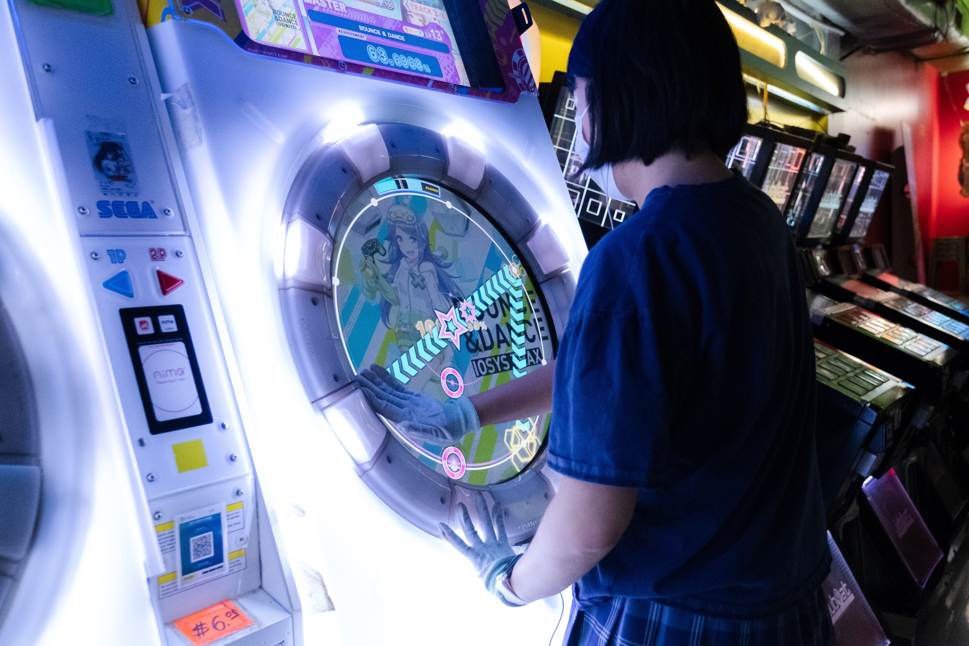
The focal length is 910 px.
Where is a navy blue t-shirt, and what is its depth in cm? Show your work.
Location: (696, 403)
Endpoints: (676, 186), (715, 612)
Apparent size = √((715 - 676)² + (612 - 186)²) = 428 px
True size ≈ 57.0 cm
Distance = focal length × true size / apparent size = 910 × 57.0 / 428 = 121.2 cm
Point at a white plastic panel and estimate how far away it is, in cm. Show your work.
Location: (205, 350)
Endpoints: (131, 237), (202, 483)
Apparent size = √((202 - 131)² + (483 - 237)²) = 256 px
True size ≈ 36.5 cm
Distance = focal length × true size / apparent size = 910 × 36.5 / 256 = 129.7 cm
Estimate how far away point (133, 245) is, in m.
1.30
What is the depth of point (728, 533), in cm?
126.3
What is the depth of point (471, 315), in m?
1.72
